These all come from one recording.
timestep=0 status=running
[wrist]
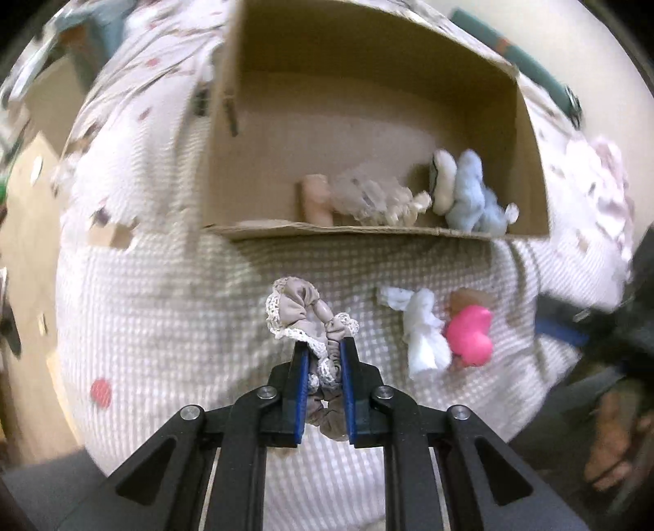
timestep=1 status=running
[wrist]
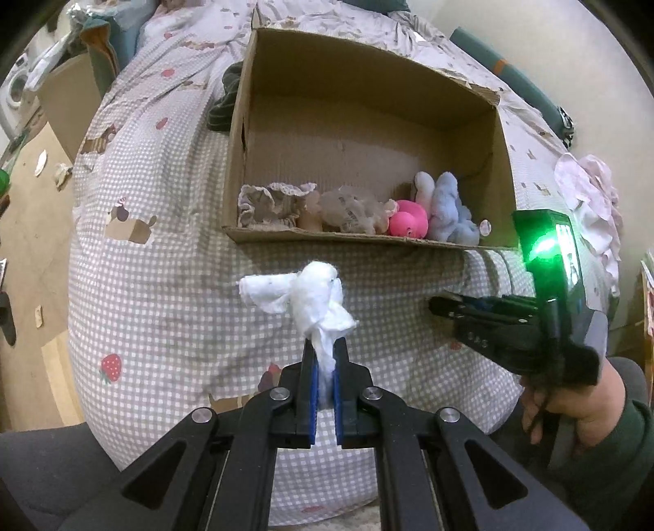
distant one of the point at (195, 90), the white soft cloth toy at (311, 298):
The point at (195, 90).
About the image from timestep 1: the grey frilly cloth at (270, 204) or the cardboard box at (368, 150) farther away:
The cardboard box.
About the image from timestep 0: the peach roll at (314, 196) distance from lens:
0.202 m.
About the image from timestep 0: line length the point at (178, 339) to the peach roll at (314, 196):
0.155 m.
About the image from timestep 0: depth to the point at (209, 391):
0.149 m.
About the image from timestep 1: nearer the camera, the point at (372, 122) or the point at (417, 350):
The point at (417, 350).
